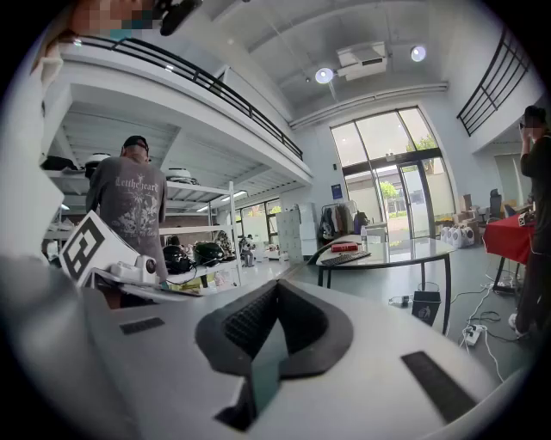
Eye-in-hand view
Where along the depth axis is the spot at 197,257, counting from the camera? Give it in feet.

4.3 ft

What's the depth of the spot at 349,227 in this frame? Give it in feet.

10.7 ft

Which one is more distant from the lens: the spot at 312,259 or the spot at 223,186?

the spot at 223,186

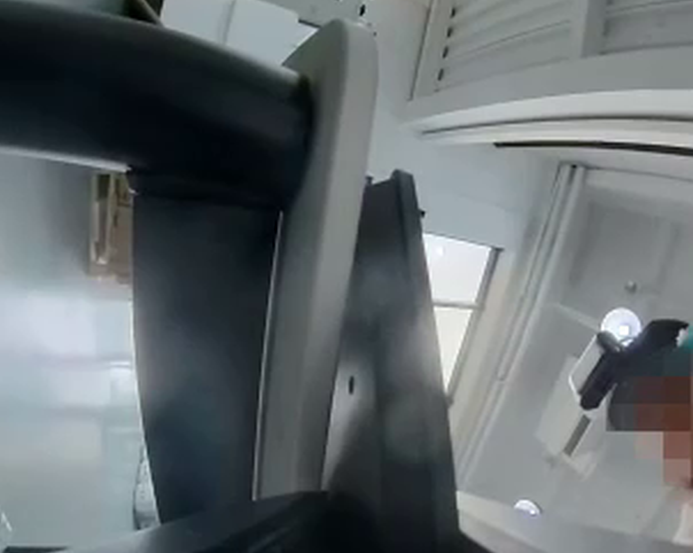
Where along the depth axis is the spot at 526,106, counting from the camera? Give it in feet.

6.8 ft

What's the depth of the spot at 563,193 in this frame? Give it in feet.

13.4 ft

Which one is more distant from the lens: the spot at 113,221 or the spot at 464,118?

the spot at 464,118

